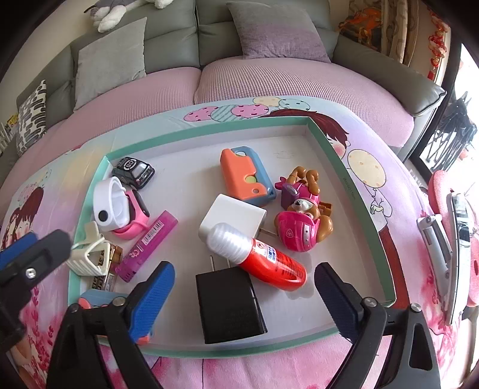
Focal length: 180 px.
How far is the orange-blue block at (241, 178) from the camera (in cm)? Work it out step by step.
Physical span: about 4.1 cm
Edge pixels: (224, 184), (265, 170)
Span in pixels = sqrt((265 - 224)^2 + (184 - 170)^2) = 43 px
Distance from the camera = focal length * physical span / span in pixels = 180 * 4.1 / 43 = 17.2 cm
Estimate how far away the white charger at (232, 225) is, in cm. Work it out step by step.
Physical span: about 4.2 cm
Edge pixels: (205, 215), (256, 234)
Span in pixels = sqrt((256 - 205)^2 + (234 - 215)^2) = 54 px
Distance from the camera = focal length * physical span / span in pixels = 180 * 4.2 / 54 = 14.0 cm
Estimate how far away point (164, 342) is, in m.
0.115
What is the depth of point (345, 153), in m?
0.207
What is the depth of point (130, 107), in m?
0.369
